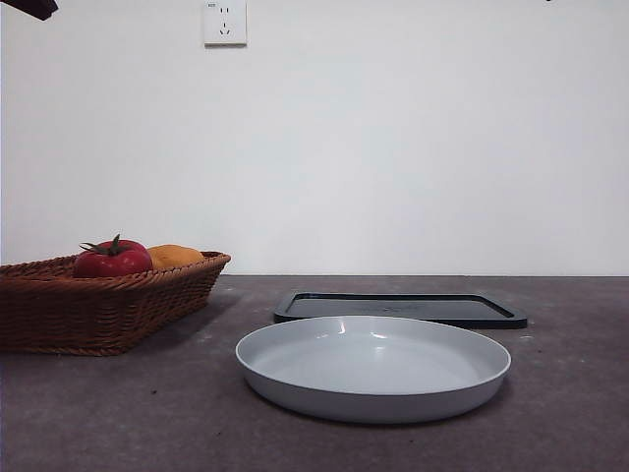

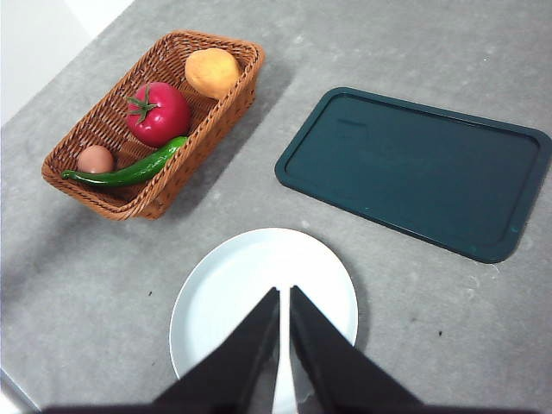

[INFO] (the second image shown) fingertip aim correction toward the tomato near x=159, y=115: 6.1 in to the left, 0.0 in up
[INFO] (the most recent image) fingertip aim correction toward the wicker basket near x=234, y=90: 2.4 in to the left, 1.2 in up
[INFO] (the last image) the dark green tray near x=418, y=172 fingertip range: 13.4 in
